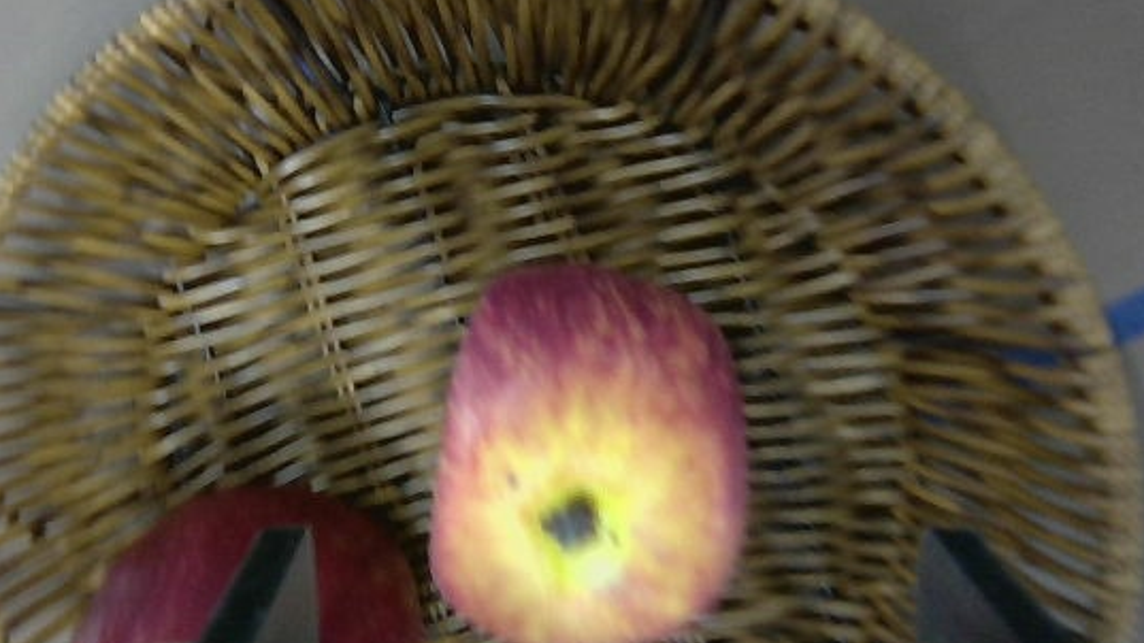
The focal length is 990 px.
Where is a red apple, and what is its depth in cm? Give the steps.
Location: (589, 503)
Edge pixels: (444, 442), (745, 485)
Size in pixels = √((745 − 444)² + (485 − 442)²) = 304 px
True size ≈ 5.3 cm
Depth = focal length × true size ÷ size in pixels = 990 × 5.3 ÷ 304 = 17.3 cm
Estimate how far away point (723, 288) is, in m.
0.221
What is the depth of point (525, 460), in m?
0.168
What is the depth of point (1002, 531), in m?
0.207
